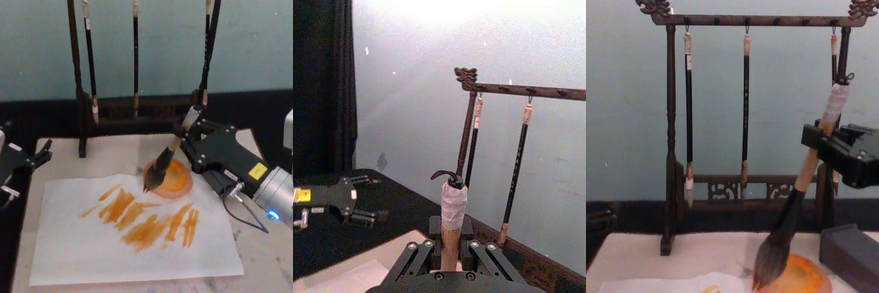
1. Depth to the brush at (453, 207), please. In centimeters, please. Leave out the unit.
12.9
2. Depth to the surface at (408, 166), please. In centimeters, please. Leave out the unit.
80.1
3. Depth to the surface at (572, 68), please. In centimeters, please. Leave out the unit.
43.9
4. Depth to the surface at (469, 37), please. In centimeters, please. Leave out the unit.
58.6
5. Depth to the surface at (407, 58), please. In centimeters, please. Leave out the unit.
75.1
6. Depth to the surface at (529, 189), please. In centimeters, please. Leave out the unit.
51.7
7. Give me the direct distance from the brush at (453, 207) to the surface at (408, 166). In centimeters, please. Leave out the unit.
68.2
